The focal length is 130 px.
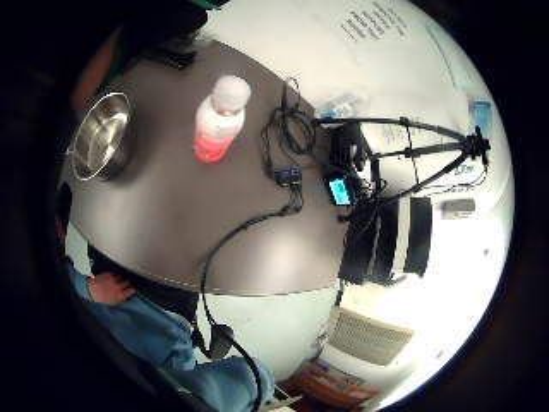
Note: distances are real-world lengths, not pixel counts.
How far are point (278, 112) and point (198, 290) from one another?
54.9 centimetres

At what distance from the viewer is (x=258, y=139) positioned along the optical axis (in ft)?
1.10

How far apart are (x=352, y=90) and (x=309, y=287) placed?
0.75 metres

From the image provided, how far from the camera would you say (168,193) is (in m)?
0.20

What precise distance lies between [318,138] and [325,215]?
0.31 metres

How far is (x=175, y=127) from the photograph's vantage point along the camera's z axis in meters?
0.21

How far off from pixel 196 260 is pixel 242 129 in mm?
330

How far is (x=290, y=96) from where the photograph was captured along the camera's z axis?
421mm

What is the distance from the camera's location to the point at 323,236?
1.477 ft

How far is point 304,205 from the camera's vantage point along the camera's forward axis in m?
0.41

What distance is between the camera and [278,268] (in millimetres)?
332

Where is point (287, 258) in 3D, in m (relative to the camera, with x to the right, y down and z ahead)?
(0.025, 0.172, 0.351)

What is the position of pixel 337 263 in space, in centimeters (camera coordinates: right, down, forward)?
(25.4, 28.4, 49.7)

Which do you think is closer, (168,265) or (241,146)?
(168,265)

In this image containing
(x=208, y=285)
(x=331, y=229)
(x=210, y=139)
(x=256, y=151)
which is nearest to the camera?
(x=210, y=139)

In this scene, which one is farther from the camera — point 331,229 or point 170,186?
point 331,229

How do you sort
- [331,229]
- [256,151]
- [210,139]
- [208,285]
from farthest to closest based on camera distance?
[331,229] > [256,151] > [208,285] > [210,139]

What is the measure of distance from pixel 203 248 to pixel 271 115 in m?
0.39

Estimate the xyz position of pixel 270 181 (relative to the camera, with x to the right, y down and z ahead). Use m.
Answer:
(-0.023, -0.047, 0.348)

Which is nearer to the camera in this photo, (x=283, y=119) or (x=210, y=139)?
(x=210, y=139)

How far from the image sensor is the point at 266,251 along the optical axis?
1.045ft

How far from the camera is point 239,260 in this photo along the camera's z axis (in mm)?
279

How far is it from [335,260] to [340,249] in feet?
0.18
